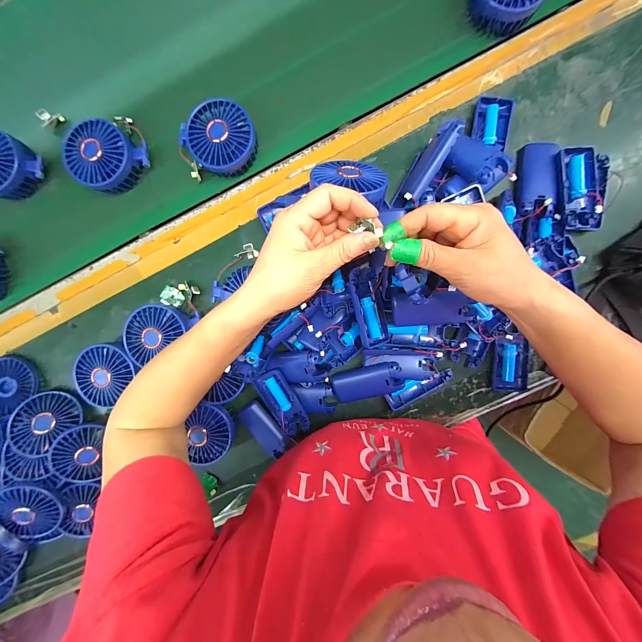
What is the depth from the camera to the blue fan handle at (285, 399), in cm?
39.4
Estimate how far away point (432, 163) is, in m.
0.331
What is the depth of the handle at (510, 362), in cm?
39.3
